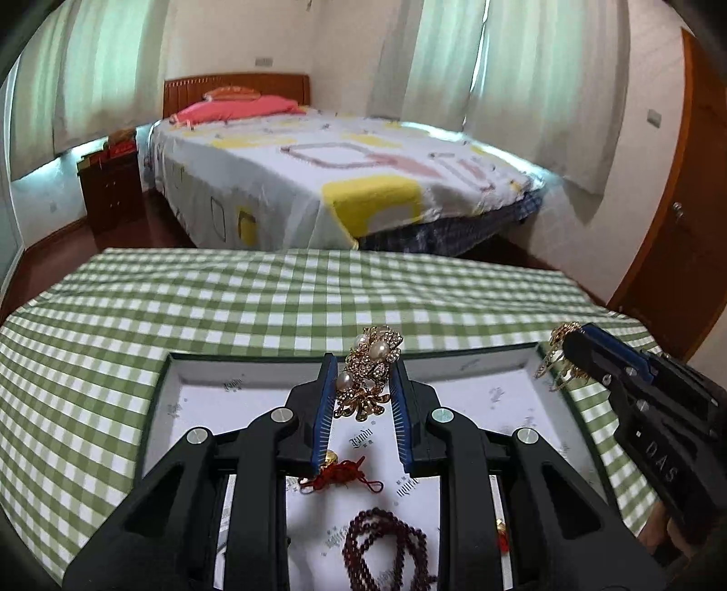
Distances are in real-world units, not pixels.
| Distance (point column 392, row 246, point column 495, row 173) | 80.5 cm |
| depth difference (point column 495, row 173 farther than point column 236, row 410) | 81.1 cm |
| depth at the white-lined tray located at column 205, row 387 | 19.1 cm |
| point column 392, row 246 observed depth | 50.5 cm |
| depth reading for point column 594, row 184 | 98.8 cm |
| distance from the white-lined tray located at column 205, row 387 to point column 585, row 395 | 38.1 cm |
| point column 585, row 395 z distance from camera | 22.7 cm |
